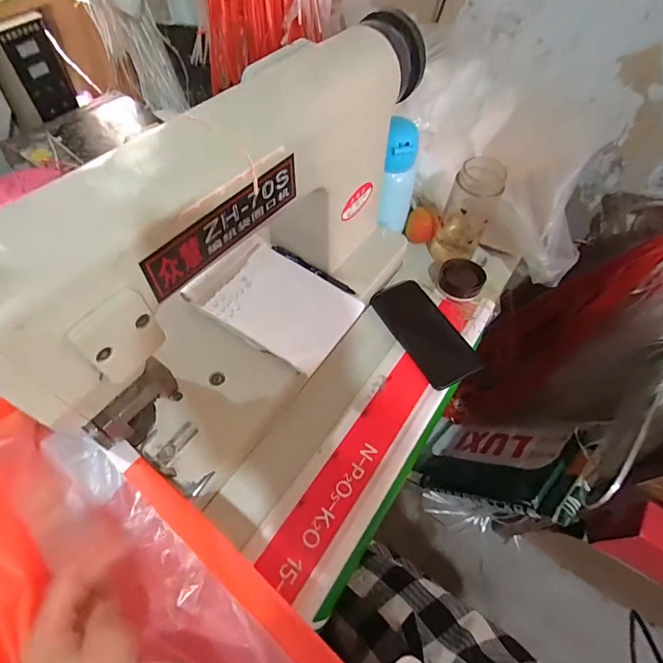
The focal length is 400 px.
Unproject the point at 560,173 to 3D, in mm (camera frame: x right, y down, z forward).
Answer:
(335, -232, 590)

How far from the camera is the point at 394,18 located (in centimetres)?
43.7

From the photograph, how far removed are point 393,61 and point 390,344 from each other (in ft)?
1.10

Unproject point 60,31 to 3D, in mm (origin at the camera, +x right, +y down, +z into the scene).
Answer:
(-954, -1055, 1417)

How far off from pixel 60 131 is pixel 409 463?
4.623 feet

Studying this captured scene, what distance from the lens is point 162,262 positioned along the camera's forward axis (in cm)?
29.0

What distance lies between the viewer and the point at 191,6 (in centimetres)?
105.5

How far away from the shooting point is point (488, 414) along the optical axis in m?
1.12

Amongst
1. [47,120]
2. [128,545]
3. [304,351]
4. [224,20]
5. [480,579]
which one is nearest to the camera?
[128,545]

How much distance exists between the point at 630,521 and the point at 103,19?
5.838 ft

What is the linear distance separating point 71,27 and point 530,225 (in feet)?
5.56

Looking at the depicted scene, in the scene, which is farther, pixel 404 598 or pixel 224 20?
pixel 224 20

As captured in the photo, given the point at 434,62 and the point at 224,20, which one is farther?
the point at 224,20

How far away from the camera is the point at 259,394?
446 mm

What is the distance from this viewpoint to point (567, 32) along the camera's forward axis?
69.0 cm

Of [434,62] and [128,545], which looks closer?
[128,545]

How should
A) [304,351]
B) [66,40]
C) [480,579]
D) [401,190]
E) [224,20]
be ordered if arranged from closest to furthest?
[304,351], [401,190], [224,20], [480,579], [66,40]

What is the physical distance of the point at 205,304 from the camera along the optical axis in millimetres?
499

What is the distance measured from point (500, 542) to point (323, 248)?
947 millimetres

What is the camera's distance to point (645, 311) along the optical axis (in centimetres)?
68.0

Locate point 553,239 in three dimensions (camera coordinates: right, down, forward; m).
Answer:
(0.341, -0.142, 0.619)

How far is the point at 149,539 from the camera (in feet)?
1.19

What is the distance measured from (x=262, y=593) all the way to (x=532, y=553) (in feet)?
3.19
